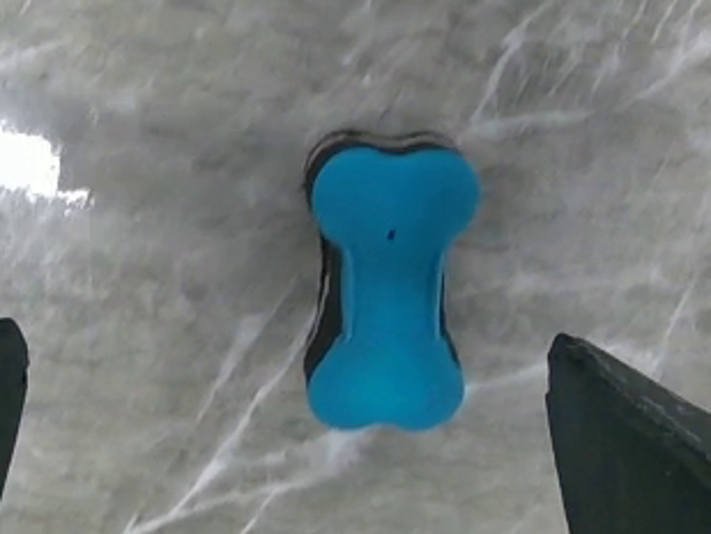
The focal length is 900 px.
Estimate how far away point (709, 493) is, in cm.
9.2
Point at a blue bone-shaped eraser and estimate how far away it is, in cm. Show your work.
Pixel: (394, 199)
Endpoints: (390, 422), (393, 137)
Apparent size = √((393 - 390)² + (422 - 137)²) = 285 px
Physical size ≈ 7.0 cm
Distance = focal length · physical size / apparent size = 900 · 7.0 / 285 = 22.1 cm
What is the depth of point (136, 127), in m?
0.21
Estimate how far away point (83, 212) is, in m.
0.22
